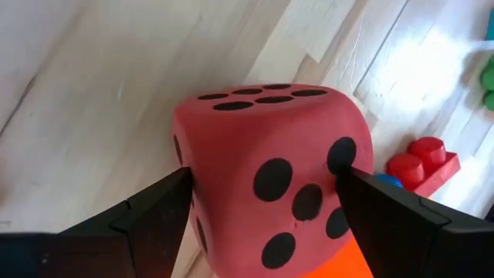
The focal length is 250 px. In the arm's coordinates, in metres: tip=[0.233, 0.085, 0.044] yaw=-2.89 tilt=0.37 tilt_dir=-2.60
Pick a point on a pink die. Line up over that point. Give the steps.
Pink die: at (271, 170)
Where the gripper would land: (269, 180)
Gap right in the image ≈ -0.011 m
Gap up in the image ≈ 0.015 m
Image right, in the arm's axes = (cos(yaw), sin(yaw)) = (cos(-2.89), sin(-2.89)) = (-0.969, -0.249)
Image up, in the arm's axes = (-sin(yaw), cos(yaw)) = (0.249, -0.969)
Move = gap right × image right + gap up × image up = -0.011 × (-0.969, -0.249) + 0.015 × (0.249, -0.969) = (0.014, -0.012) m
Goal = tip + move = (0.233, 0.085) + (0.014, -0.012) = (0.247, 0.073) m
Length of the move = √(0.014² + (-0.012)²) = 0.018 m
Lined up before the move (within 0.02 m)? 0.018 < 0.02, so yes
